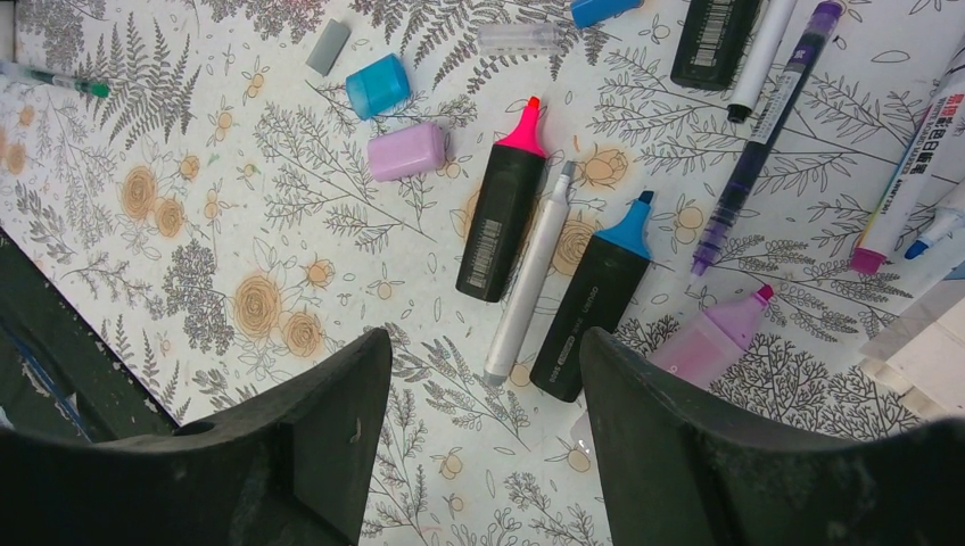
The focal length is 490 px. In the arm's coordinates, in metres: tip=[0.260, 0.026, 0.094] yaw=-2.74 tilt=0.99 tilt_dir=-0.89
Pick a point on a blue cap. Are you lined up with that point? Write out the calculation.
Blue cap: at (377, 85)
Where the gripper would land if it went straight down: (555, 327)
Error right in the image ~ -0.095 m
Error up in the image ~ 0.129 m
Image right, in the arm's axes = (cos(yaw), sin(yaw)) = (cos(-2.74), sin(-2.74)) = (-0.920, -0.391)
Image up, in the arm's axes = (-sin(yaw), cos(yaw)) = (0.391, -0.920)
Move = error right * image right + error up * image up = -0.095 * (-0.920, -0.391) + 0.129 * (0.391, -0.920) = (0.138, -0.082) m
New position = tip + move = (0.260, 0.026) + (0.138, -0.082) = (0.398, -0.056) m
Distance to move = sqrt(0.138**2 + (-0.082)**2) = 0.161 m
Lined up (within 0.02 m)? 0.161 >= 0.02, so no
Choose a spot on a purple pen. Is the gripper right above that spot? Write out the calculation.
Purple pen: at (785, 105)
Where the gripper would land if it went straight down: (555, 327)
Error right in the image ~ 0.095 m
Error up in the image ~ 0.089 m
Image right, in the arm's axes = (cos(yaw), sin(yaw)) = (cos(-2.74), sin(-2.74)) = (-0.920, -0.391)
Image up, in the arm's axes = (-sin(yaw), cos(yaw)) = (0.391, -0.920)
Move = error right * image right + error up * image up = 0.095 * (-0.920, -0.391) + 0.089 * (0.391, -0.920) = (-0.053, -0.119) m
New position = tip + move = (0.260, 0.026) + (-0.053, -0.119) = (0.207, -0.093) m
Distance to move = sqrt((-0.053)**2 + (-0.119)**2) = 0.130 m
Lined up (within 0.02 m)? 0.130 >= 0.02, so no
